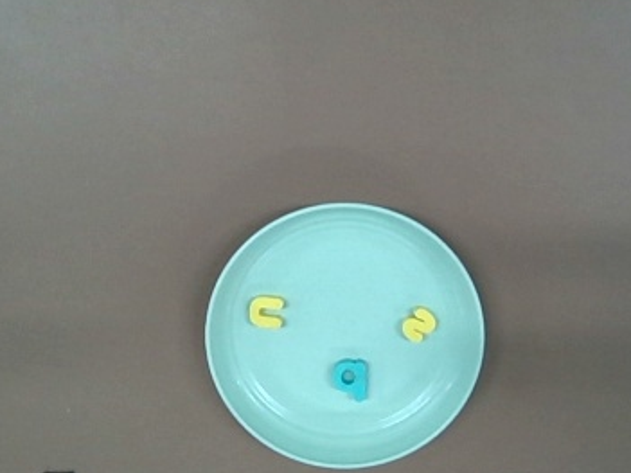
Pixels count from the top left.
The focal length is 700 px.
- What's the range from the camera to the green plate near (349, 452)? Tell me briefly.
- That's 0.521 m.
- What is the depth value of point (504, 157)? Tell me briefly.
- Around 0.490 m.
- Is point (117, 317) less than 0.2 m from the camera? Return a boolean.
- false
- How far back from the lens is point (559, 123)? Tell me briefly.
- The camera is 0.483 m from point (559, 123).
- Depth estimate for point (540, 85), please. Tell me briefly.
- Roughly 0.479 m from the viewpoint.
- Can you tell how far point (326, 267) is from the camera? Tell me briefly.
- I'd say 0.507 m.
- Give me the depth of point (455, 191). Tell me briefly.
- 0.496 m from the camera.
